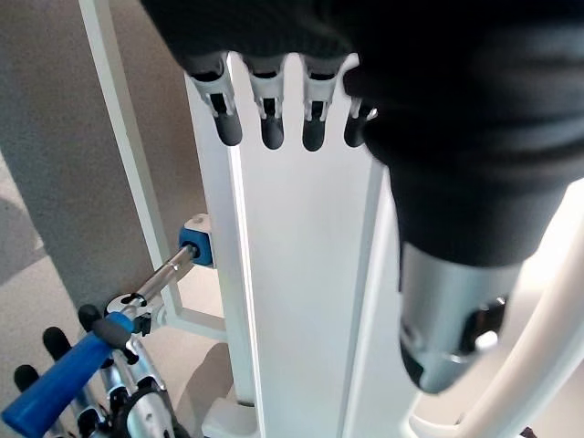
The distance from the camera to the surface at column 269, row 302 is 9.2 in.
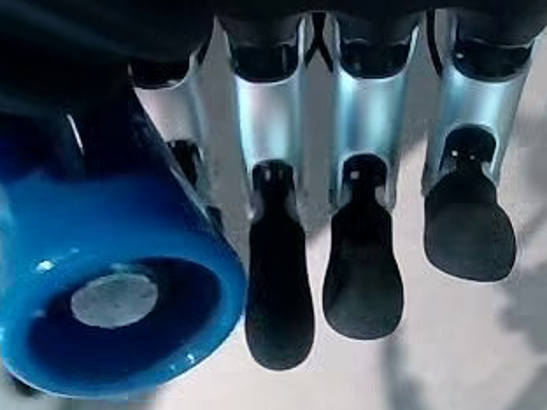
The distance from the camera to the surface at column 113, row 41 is 2.9 in.
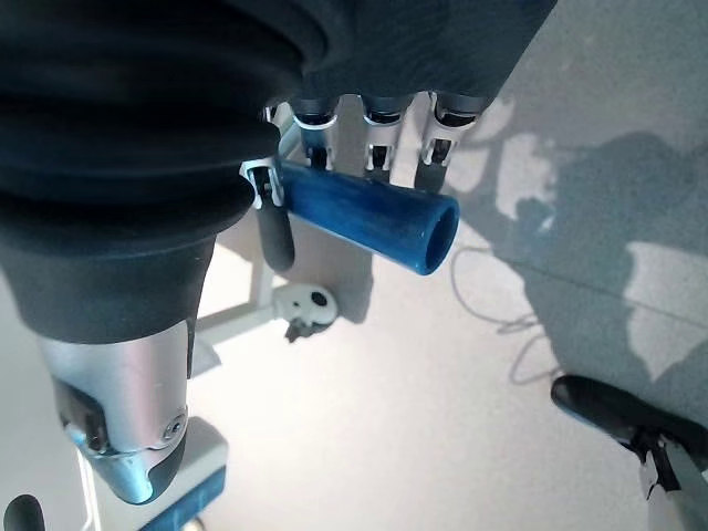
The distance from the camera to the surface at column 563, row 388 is 18.1 in.
